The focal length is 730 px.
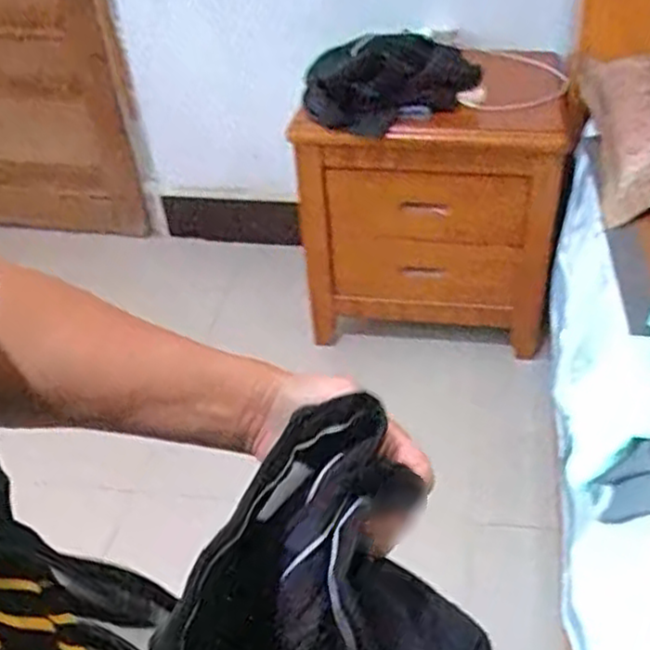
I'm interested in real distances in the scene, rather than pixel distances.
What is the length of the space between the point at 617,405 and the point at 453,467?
24.97 inches

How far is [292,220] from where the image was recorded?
1878 mm

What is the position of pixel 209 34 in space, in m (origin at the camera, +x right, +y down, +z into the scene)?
(-0.273, -0.691, 1.814)

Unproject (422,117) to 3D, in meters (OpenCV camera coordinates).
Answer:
(0.177, -0.370, 1.321)

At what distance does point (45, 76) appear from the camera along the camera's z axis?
190.1 centimetres

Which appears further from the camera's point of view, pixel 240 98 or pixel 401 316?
pixel 240 98

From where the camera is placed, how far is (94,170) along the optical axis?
6.595 ft

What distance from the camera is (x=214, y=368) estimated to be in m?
0.451

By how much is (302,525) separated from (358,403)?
0.210ft

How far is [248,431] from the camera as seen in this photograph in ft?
1.474

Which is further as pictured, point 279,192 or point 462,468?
point 279,192

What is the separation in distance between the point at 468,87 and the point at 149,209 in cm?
102.9

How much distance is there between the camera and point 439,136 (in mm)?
1306

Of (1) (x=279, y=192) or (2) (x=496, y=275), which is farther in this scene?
(1) (x=279, y=192)

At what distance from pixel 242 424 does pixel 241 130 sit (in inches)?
61.06

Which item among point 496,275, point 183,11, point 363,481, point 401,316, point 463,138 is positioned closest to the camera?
point 363,481

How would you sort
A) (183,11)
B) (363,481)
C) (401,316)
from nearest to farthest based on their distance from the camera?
(363,481) < (401,316) < (183,11)

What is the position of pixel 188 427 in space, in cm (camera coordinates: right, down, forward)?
(-8.2, 6.3, 45.3)

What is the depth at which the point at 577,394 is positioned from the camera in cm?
90.7

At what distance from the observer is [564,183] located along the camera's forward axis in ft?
4.508

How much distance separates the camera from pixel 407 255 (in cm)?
149.9

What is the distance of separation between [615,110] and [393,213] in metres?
0.451

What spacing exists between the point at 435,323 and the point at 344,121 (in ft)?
1.540
